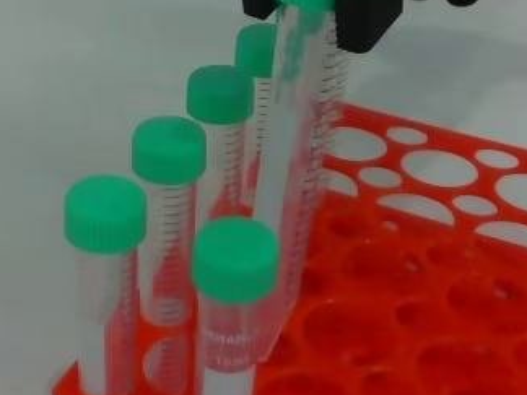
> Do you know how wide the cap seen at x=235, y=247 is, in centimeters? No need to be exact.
2
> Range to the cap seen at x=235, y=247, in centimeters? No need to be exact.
23
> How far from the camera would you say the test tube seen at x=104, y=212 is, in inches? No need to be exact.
9
